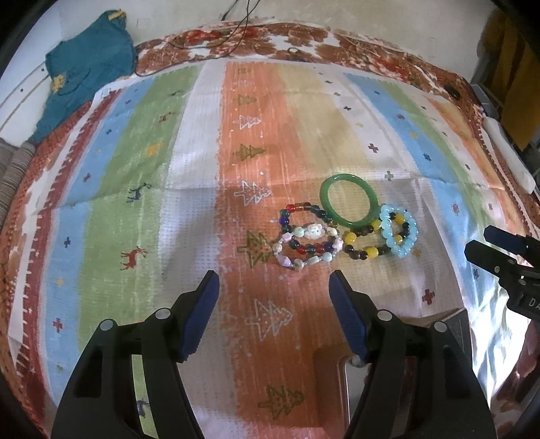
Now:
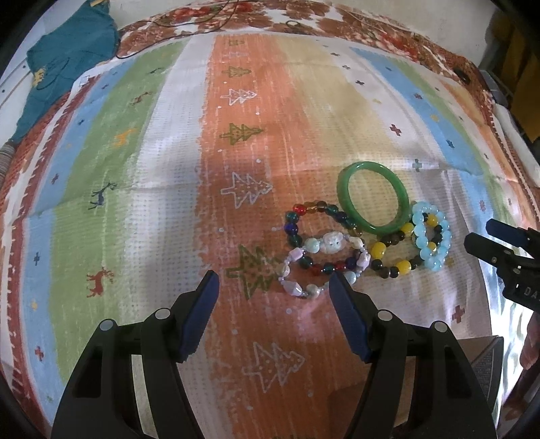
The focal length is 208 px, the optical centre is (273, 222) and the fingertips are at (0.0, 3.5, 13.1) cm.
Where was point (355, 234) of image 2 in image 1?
[332, 226]
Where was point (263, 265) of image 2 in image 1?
[263, 245]
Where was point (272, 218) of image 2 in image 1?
[271, 214]
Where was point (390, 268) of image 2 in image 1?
[360, 252]
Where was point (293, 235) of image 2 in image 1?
[285, 225]
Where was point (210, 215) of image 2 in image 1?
[226, 210]
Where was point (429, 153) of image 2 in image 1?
[402, 166]
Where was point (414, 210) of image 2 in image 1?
[382, 210]
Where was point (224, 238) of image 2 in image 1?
[236, 225]
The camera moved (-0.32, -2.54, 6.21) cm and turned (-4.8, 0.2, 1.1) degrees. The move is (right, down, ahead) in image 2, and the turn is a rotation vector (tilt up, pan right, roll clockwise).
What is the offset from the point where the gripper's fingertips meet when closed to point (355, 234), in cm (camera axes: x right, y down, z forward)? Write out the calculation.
Same point in image 1: (332, 226)
Lens distortion: small
Corrected for the turn = (332, 226) rotated by (4.8, -0.2, -1.1) degrees = (331, 207)
Parallax in y = 207 - 234 = -27 px
Pixels from centre = 207 - 222 = -15 px
Depth = (focal length × move down - pixels from centre × move ahead) / parallax = (208 × (-2.54) - (-15) × 6.21) / (-27) = (-528.32 - (-93.15)) / (-27) = -435.17 / (-27) = 16.1 cm
Right of the camera ≈ 6.8 cm
Down from the camera ≈ 1.0 cm
From the fingertips = (right, down, depth) - fingertips = (6.8, 1.0, 16.1) - (0.0, 3.5, 13.1) = (6.8, -2.5, 3.0) cm
Is that point where the fingertips would close? no
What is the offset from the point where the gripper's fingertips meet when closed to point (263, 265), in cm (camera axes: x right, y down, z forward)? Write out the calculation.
Same point in image 1: (263, 245)
Lens distortion: small
Corrected for the turn = (263, 245) rotated by (4.8, -0.2, -1.1) degrees = (263, 228)
Parallax in y = 228 - 265 = -37 px
Pixels from centre = 228 - 222 = 6 px
Depth = (focal length × move down - pixels from centre × move ahead) / parallax = (208 × (-2.54) - 6 × 6.21) / (-37) = (-528.32 - 37.26) / (-37) = -565.58 / (-37) = 15.3 cm
Right of the camera = (x - centre x) × depth / focal length = (263 - 273) × 15.3 / 208 = -0.7 cm
Down from the camera = (y - centre y) × depth / focal length = (265 - 222) × 15.3 / 208 = 3.2 cm
From the fingertips = (right, down, depth) - fingertips = (-0.7, 3.2, 15.3) - (0.0, 3.5, 13.1) = (-0.7, -0.3, 2.2) cm
Is that point where the fingertips would close? no
